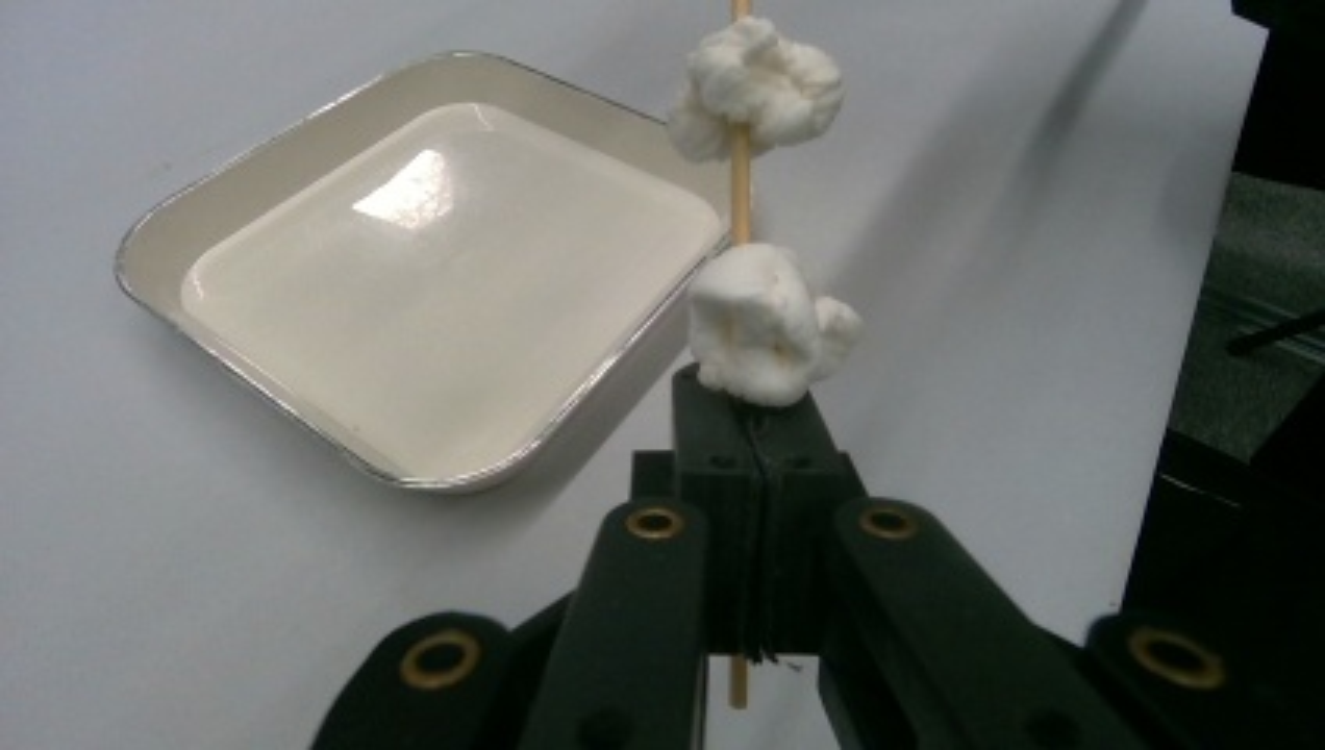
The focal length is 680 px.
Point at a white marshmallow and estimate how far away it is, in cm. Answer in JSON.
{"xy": [776, 335], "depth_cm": 9.2}
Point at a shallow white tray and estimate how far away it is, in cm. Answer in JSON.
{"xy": [420, 267], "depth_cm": 21.5}
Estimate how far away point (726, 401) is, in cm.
9.8
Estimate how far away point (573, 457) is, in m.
0.178
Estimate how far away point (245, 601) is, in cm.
15.4
